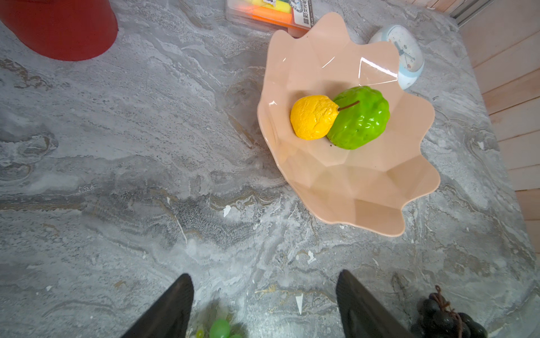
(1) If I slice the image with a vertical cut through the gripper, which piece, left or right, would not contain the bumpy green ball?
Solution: left
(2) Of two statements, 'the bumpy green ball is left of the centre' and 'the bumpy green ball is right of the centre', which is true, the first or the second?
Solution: the second
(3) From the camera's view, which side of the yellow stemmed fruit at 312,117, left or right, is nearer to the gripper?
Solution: left
